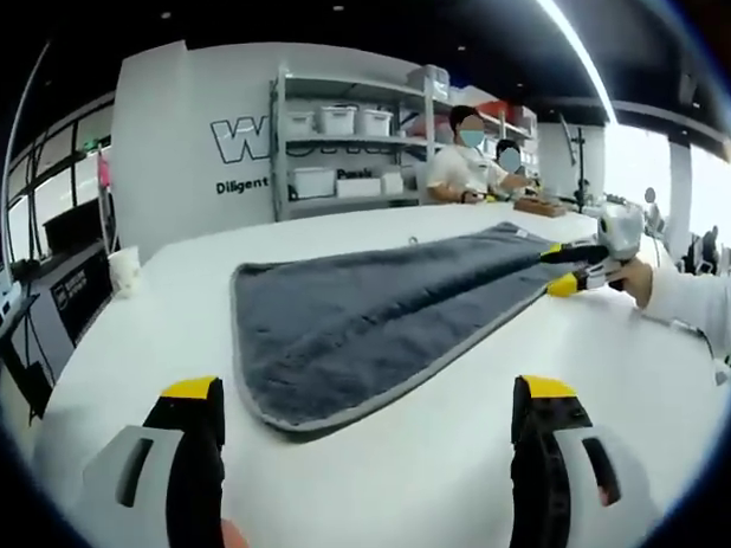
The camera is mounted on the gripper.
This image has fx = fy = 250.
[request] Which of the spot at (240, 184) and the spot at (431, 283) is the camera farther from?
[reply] spot at (240, 184)
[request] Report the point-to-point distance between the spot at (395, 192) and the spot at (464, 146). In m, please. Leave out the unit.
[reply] 1.21
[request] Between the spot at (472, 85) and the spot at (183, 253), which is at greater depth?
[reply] spot at (472, 85)
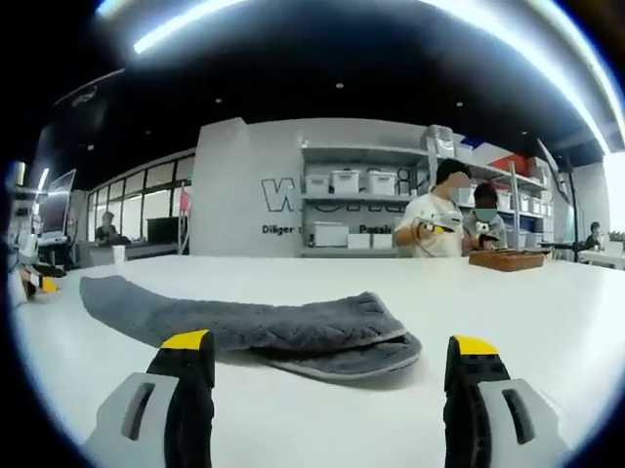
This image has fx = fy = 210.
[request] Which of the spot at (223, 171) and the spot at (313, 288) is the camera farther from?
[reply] spot at (223, 171)
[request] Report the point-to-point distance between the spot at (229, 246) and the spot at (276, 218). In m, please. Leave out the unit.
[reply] 0.81
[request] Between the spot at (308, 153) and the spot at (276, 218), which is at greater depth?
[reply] spot at (276, 218)
